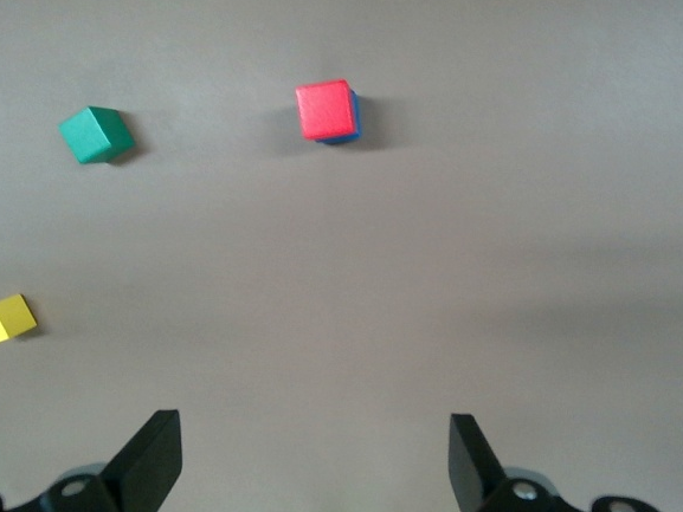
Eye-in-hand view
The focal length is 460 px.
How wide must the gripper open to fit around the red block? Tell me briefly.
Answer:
roughly 6 cm
